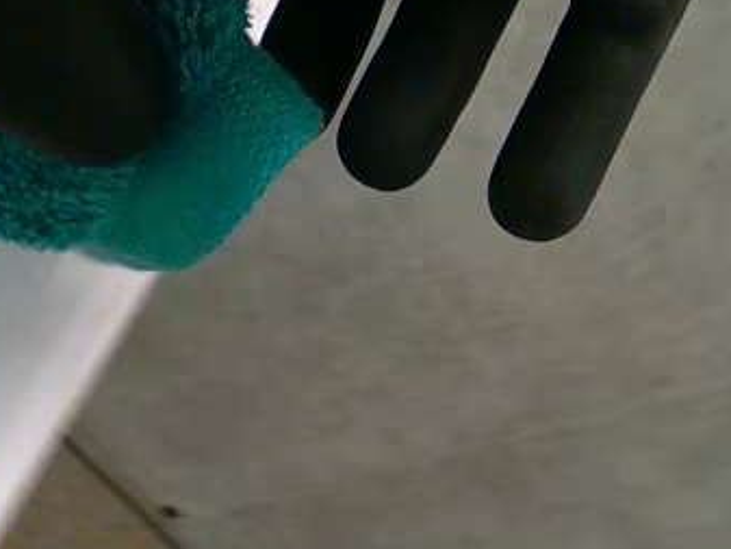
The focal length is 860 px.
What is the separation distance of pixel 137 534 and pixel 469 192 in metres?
0.699

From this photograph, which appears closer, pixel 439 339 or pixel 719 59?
pixel 719 59

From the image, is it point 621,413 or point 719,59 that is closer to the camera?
point 719,59

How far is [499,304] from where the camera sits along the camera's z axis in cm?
83.9

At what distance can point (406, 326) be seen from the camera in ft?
2.882

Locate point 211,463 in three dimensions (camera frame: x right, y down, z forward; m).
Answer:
(-0.195, 0.236, 1.079)

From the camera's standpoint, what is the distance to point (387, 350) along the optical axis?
903 millimetres

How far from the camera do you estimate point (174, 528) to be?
1.185 metres

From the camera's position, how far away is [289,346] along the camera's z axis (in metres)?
0.925

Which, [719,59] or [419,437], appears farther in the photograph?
[419,437]

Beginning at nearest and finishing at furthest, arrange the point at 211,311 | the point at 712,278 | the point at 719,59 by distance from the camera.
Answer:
the point at 719,59
the point at 712,278
the point at 211,311

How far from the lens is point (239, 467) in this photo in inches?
42.26

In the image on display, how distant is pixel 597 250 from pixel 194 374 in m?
0.470

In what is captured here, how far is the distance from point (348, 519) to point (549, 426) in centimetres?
30.7

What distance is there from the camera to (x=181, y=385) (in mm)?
1001

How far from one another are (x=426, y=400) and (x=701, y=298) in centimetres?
29.6

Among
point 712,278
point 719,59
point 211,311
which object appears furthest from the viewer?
point 211,311

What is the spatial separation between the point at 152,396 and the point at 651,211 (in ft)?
1.974

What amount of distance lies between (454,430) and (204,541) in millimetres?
440

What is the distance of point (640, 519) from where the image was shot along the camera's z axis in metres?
0.982

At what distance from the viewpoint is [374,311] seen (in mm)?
875

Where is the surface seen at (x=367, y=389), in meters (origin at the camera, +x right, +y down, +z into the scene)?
(0.000, 0.123, 0.945)

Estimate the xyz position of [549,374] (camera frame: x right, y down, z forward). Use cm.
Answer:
(18.0, 9.8, 88.1)
